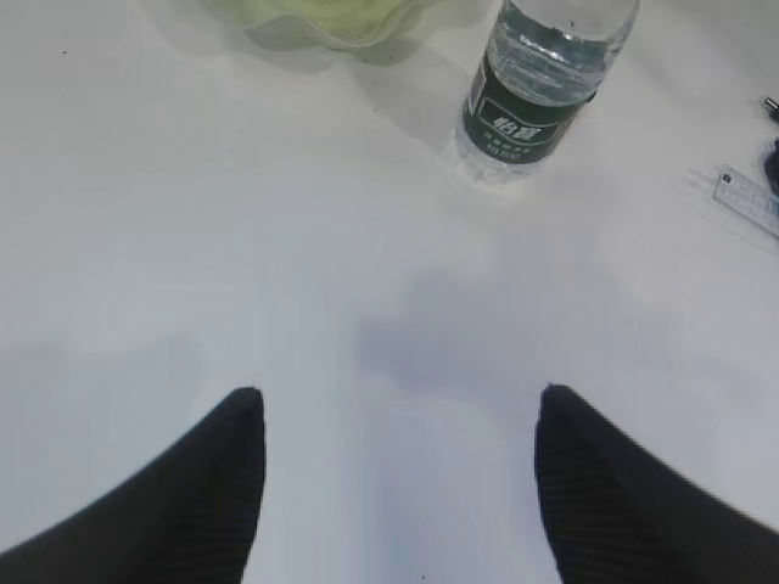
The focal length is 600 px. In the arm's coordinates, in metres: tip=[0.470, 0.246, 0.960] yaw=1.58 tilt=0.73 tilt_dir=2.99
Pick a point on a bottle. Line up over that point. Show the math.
Bottle: at (553, 49)
Spot straight below the gripper: (340, 464)
Gap right in the image ≈ 0.081 m
Gap up in the image ≈ 0.172 m
Image right, in the arm's axes = (cos(yaw), sin(yaw)) = (cos(1.58), sin(1.58)) = (-0.009, 1.000)
Image up, in the arm's axes = (-sin(yaw), cos(yaw)) = (-1.000, -0.009)
Move = gap right × image right + gap up × image up = 0.081 × (-0.009, 1.000) + 0.172 × (-1.000, -0.009) = (-0.173, 0.079) m
New position = tip + move = (0.470, 0.246) + (-0.173, 0.079) = (0.297, 0.325) m
Distance to move = √((-0.173)² + 0.079²) = 0.190 m
Already lined up (within 0.02 m)? 0.190 ≥ 0.02, so no
